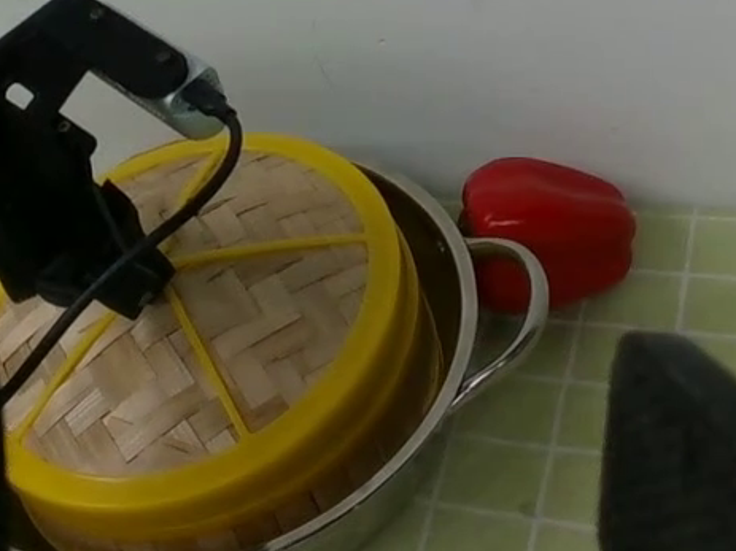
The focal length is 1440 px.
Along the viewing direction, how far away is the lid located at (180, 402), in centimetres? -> The lid located at (180, 402) is at a depth of 64.7 cm.
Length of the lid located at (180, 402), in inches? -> A ruler laid along the lid located at (180, 402) would read about 7.9 in.
